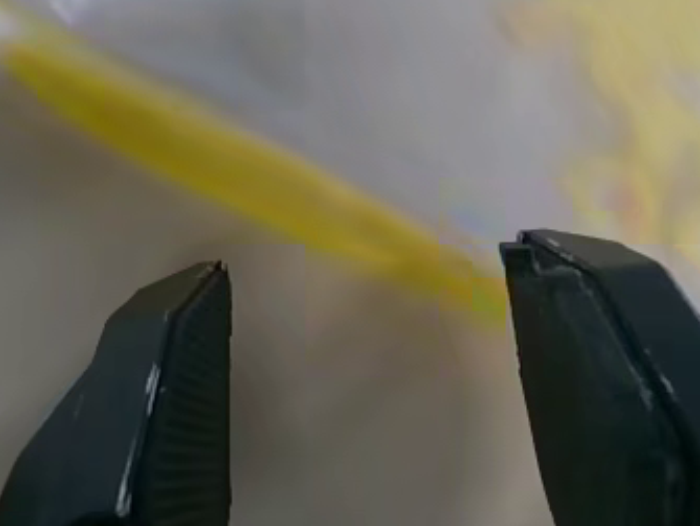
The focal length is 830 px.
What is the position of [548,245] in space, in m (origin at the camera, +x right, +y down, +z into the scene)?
(0.021, -0.002, 0.089)

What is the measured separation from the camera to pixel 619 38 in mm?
175

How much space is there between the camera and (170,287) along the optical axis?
93mm

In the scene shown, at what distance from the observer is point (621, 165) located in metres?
0.158

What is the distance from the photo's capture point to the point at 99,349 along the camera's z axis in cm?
7.8

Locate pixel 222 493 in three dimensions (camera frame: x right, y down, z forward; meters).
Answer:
(-0.013, 0.023, 0.084)

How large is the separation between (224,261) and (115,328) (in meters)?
0.033

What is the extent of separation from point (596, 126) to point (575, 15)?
2.8 cm

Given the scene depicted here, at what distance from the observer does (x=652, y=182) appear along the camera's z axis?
0.160 metres

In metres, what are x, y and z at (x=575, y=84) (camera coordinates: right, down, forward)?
(0.044, -0.035, 0.163)

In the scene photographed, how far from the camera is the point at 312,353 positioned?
110mm

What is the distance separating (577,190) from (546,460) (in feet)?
0.246

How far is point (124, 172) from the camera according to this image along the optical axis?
0.116 metres

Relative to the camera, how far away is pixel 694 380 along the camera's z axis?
6.7cm

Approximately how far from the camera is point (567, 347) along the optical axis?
7.7cm

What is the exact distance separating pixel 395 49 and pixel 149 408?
98 millimetres
